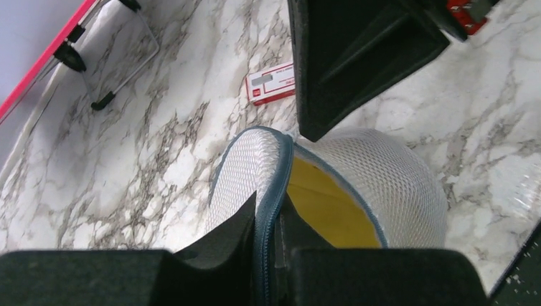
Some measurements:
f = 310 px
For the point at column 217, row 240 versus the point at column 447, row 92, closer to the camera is the point at column 217, row 240.
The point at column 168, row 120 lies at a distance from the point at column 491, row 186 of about forty centimetres.
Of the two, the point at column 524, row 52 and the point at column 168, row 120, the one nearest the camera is the point at column 524, row 52.
